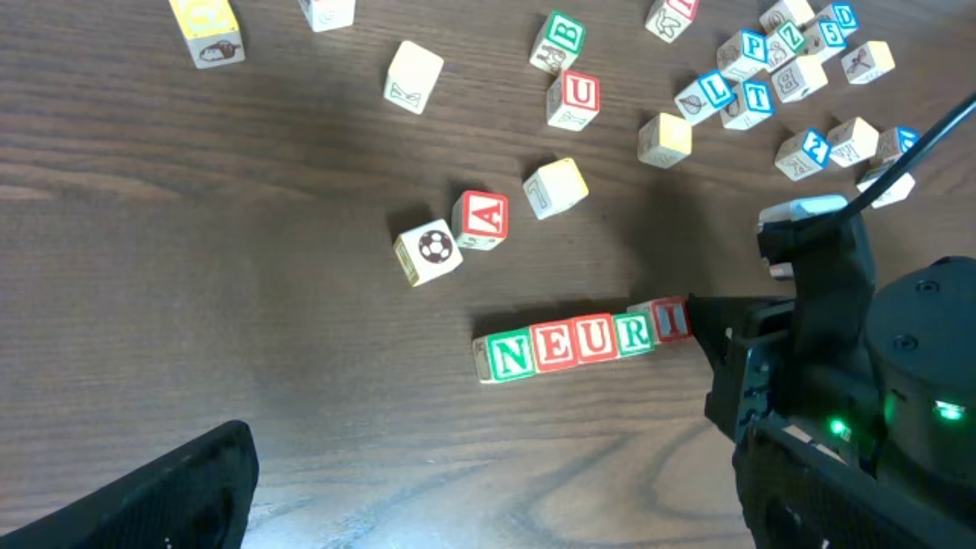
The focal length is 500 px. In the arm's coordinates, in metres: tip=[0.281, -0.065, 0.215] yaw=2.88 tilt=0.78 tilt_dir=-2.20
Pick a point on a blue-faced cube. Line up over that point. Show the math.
Blue-faced cube: at (751, 109)
Going straight down, the gripper lands at: (365, 420)
Error right in the picture ≈ 0.302 m
Error up in the picture ≈ 0.259 m
Picture right, in the arm's axes = (cos(yaw), sin(yaw)) = (cos(2.88), sin(2.88)) = (-0.966, 0.259)
Picture up, in the arm's axes = (-sin(yaw), cos(yaw)) = (-0.259, -0.966)
Move = error right × picture right + error up × picture up = 0.302 × (-0.966, 0.259) + 0.259 × (-0.259, -0.966) = (-0.359, -0.172) m
Goal = tip + move = (0.281, -0.065) + (-0.359, -0.172) = (-0.078, -0.237) m
Distance to move = √((-0.359)² + (-0.172)²) = 0.398 m
Lined up already (within 0.02 m)? 0.398 ≥ 0.02, so no
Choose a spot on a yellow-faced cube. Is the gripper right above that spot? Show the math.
Yellow-faced cube: at (665, 134)
Going straight down, the gripper lands at: (365, 420)
Error right in the picture ≈ 0.209 m
Error up in the picture ≈ 0.214 m
Picture right, in the arm's axes = (cos(yaw), sin(yaw)) = (cos(2.88), sin(2.88)) = (-0.966, 0.259)
Picture up, in the arm's axes = (-sin(yaw), cos(yaw)) = (-0.259, -0.966)
Move = error right × picture right + error up × picture up = 0.209 × (-0.966, 0.259) + 0.214 × (-0.259, -0.966) = (-0.257, -0.153) m
Goal = tip + move = (0.281, -0.065) + (-0.257, -0.153) = (0.024, -0.218) m
Distance to move = √((-0.257)² + (-0.153)²) = 0.299 m
Lined up (within 0.02 m)? 0.299 ≥ 0.02, so no
